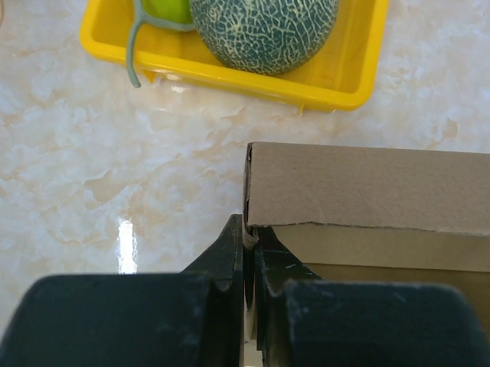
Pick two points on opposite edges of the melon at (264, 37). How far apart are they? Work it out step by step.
Physical size ≈ 10.0 cm
Edge pixels: (200, 37), (328, 37)
Size in pixels = 328 − 200 = 128 px
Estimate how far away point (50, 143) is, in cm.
30.2
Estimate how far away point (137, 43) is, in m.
0.28
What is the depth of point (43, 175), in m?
0.30
